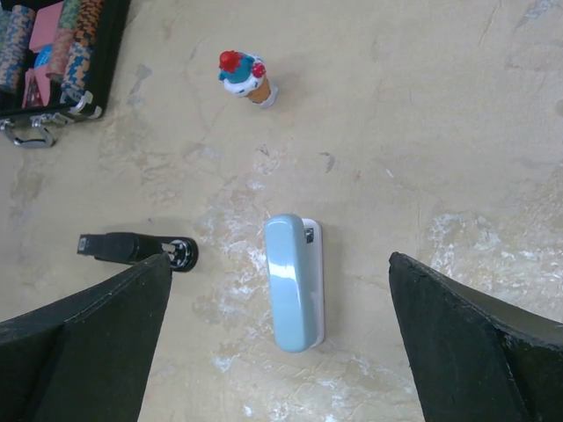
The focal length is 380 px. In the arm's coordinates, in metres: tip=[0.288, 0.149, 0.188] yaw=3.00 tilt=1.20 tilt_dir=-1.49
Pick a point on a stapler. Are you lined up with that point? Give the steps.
Stapler: at (136, 249)
Spot straight below the gripper: (387, 313)
Error right in the picture ~ -0.199 m
Error up in the picture ~ 0.057 m
Picture right, in the arm's axes = (cos(yaw), sin(yaw)) = (cos(3.00), sin(3.00)) = (-0.990, 0.141)
Picture up, in the arm's axes = (-sin(yaw), cos(yaw)) = (-0.141, -0.990)
Move = error right * picture right + error up * picture up = -0.199 * (-0.990, 0.141) + 0.057 * (-0.141, -0.990) = (0.189, -0.084) m
New position = tip + move = (0.288, 0.149) + (0.189, -0.084) = (0.477, 0.065) m
Length of the move = sqrt(0.189**2 + (-0.084)**2) = 0.207 m
Lined up (within 0.02 m)? 0.207 >= 0.02, so no
